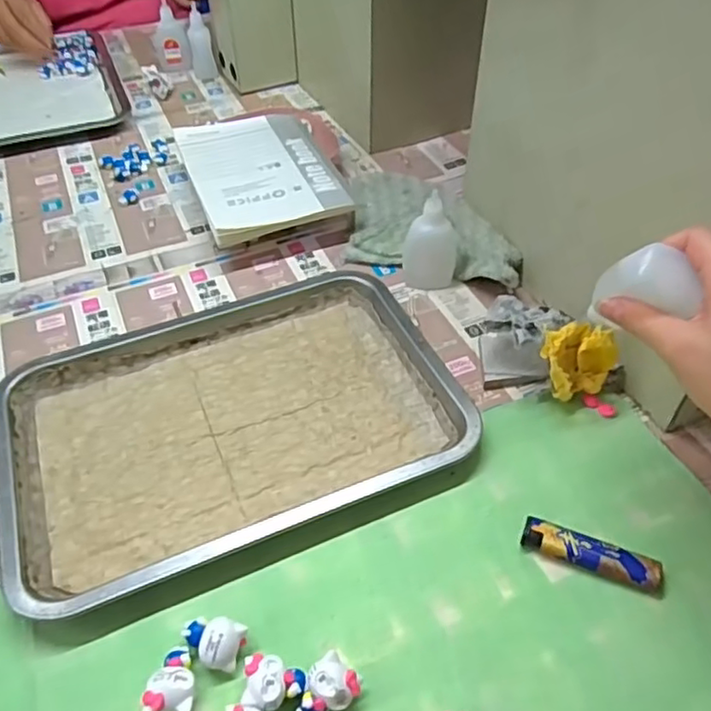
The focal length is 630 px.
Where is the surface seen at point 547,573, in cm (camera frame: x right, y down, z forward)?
(11.5, 13.1, 37.8)

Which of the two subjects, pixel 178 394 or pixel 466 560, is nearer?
pixel 466 560

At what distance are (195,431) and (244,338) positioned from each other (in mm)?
97

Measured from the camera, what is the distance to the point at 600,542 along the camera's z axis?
0.385 meters

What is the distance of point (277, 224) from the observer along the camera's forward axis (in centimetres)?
57.7

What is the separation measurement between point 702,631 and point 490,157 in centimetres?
39.1

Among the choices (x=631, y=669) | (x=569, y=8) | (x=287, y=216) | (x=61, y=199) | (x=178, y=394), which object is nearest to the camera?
(x=631, y=669)

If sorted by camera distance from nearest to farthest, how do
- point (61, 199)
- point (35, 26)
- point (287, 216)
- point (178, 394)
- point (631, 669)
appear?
point (631, 669) < point (178, 394) < point (287, 216) < point (61, 199) < point (35, 26)

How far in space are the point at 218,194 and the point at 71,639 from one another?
1.312 feet

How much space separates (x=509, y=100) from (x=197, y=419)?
350 mm

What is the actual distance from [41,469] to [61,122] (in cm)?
53.8

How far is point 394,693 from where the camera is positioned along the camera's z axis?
1.097 ft

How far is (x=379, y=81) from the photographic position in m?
0.674

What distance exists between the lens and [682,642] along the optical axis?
35.2 cm

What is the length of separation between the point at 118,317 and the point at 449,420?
0.299 meters

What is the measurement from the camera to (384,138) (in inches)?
28.61

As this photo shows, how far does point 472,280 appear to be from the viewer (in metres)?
0.565

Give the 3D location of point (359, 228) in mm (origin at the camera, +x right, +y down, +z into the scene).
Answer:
(4, -123, 613)

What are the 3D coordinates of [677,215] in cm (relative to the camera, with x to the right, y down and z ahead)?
(20.0, -8.7, 39.2)

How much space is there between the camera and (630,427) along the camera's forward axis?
17.94 inches

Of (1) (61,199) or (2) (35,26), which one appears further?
(2) (35,26)

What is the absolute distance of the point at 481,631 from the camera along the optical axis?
35.7 cm

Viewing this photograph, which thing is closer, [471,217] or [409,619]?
[409,619]
